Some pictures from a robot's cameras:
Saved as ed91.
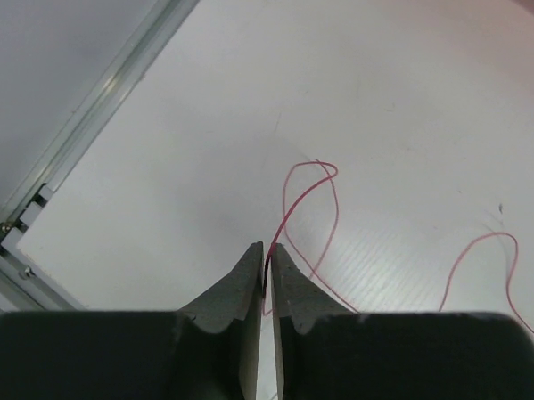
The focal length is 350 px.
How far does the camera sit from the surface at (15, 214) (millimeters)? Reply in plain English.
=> Looks like 329 millimeters.
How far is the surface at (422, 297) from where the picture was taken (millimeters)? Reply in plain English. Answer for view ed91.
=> Approximately 265 millimeters.
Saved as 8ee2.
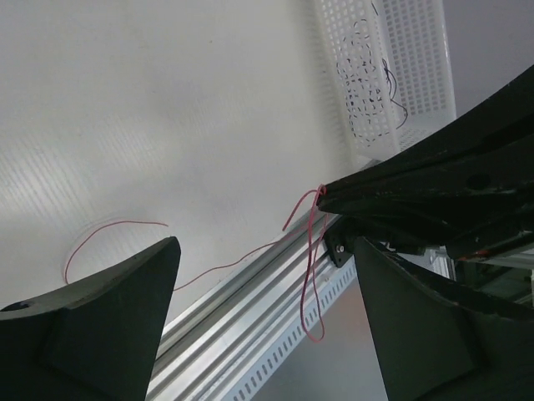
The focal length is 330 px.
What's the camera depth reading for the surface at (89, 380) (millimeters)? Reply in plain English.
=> It's about 76 millimeters away.
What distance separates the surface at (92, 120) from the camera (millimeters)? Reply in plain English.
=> That's 293 millimeters.
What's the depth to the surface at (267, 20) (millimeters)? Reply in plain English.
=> Estimated at 430 millimeters.
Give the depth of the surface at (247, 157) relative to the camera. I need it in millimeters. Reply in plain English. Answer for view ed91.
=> It's roughly 284 millimeters from the lens.
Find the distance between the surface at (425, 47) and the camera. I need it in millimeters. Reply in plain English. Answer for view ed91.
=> I'd say 274 millimeters.
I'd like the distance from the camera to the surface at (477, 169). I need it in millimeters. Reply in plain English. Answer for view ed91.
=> The camera is 266 millimeters from the surface at (477, 169).
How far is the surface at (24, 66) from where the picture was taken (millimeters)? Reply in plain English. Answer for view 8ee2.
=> It's about 259 millimeters away.
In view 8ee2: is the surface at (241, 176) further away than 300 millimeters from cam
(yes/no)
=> yes
